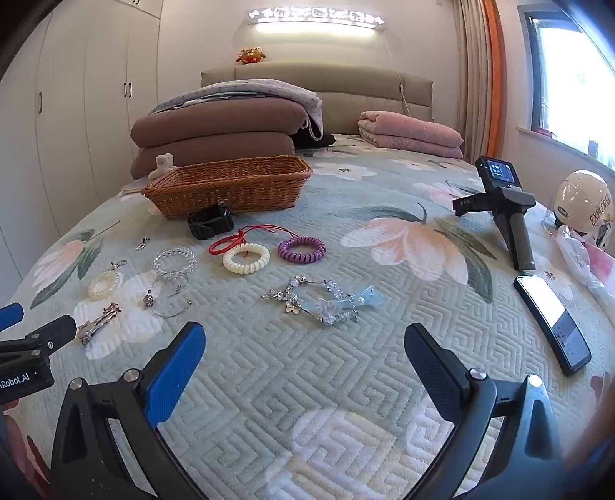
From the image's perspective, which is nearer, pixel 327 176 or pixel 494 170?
pixel 494 170

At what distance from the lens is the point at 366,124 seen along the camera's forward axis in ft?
4.397

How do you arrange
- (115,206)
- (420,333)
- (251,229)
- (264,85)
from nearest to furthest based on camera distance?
1. (420,333)
2. (251,229)
3. (115,206)
4. (264,85)

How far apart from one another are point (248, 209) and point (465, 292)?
333 millimetres

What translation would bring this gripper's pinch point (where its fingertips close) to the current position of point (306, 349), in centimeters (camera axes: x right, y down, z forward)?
(-0.1, 3.5, 4.1)

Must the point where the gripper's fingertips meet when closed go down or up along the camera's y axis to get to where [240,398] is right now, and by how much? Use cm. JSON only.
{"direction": "down", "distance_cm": 6.0}

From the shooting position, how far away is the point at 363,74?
1.399 m

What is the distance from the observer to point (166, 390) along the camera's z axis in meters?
0.064

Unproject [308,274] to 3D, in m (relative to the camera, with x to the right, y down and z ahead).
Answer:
(0.002, 0.019, 0.246)

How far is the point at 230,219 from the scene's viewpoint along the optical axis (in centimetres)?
30.6

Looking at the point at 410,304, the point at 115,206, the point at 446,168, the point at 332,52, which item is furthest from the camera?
the point at 332,52

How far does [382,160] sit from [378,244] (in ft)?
2.136

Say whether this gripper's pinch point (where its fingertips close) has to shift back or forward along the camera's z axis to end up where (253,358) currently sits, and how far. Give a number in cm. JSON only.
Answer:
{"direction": "forward", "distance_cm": 3.2}

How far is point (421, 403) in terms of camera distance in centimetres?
12.6

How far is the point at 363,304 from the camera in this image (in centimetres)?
20.6

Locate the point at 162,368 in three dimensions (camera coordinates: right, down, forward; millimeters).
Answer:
(-52, 41, 67)

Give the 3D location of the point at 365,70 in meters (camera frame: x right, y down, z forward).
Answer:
(0.456, -1.436, 1.380)

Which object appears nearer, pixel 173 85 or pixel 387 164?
pixel 387 164

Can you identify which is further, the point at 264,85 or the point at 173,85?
the point at 173,85

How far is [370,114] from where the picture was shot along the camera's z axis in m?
1.274

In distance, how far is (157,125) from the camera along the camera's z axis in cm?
59.8

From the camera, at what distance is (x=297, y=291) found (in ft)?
0.728

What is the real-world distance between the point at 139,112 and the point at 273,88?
4.900 ft

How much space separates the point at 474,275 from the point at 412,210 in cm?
19.0

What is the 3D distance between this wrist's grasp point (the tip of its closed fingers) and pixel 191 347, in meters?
0.065

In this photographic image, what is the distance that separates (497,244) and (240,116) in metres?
0.770

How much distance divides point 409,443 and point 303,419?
7.3 cm
